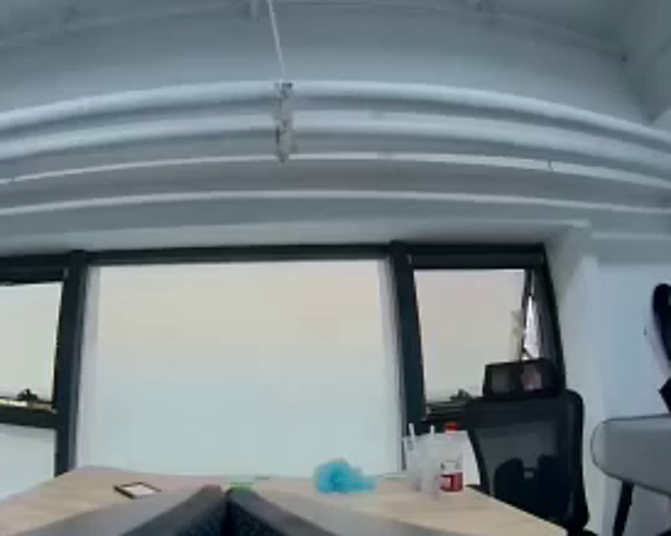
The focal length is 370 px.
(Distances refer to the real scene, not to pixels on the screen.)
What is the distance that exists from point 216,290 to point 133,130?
0.841 metres

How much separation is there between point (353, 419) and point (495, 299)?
105.8 centimetres

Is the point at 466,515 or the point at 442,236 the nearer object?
the point at 466,515

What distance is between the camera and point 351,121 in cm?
137.8

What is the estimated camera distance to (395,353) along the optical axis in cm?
178.3

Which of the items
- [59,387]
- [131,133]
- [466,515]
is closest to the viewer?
[466,515]

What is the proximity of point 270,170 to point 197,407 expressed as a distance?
112.0 cm

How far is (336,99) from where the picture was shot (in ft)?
3.910

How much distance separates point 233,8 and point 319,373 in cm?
201.2

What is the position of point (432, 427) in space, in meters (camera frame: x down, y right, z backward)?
(0.696, 0.458, -1.621)

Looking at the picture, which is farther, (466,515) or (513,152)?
(513,152)

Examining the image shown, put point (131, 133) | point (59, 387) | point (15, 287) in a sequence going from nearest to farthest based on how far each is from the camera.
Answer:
point (131, 133) < point (59, 387) < point (15, 287)

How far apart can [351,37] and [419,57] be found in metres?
0.371

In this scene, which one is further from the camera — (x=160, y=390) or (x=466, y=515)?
(x=160, y=390)

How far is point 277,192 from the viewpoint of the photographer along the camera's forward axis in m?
1.592

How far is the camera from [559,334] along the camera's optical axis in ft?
6.367

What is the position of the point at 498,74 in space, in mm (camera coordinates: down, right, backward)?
(-1055, 939, -1997)

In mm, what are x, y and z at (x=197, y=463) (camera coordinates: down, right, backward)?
(891, -582, -1442)

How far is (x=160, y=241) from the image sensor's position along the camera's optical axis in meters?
1.581

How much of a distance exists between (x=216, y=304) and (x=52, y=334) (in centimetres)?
91.1

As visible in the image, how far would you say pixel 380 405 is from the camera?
5.617ft

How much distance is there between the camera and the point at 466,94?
128.9 centimetres

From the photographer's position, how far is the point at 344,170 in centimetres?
163.7
